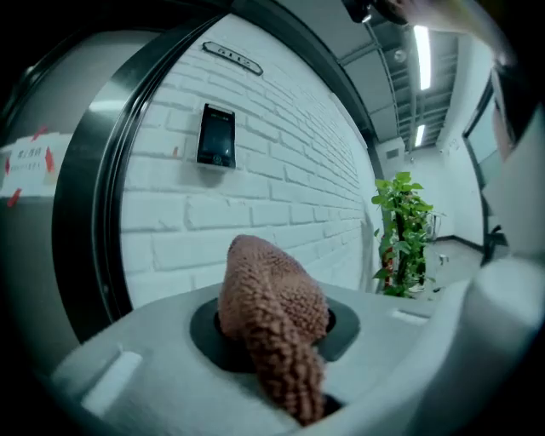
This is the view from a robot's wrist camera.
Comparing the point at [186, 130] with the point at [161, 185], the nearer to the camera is the point at [161, 185].
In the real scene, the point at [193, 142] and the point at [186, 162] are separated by 4 cm, point to point.
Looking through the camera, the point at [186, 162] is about 19 cm away.
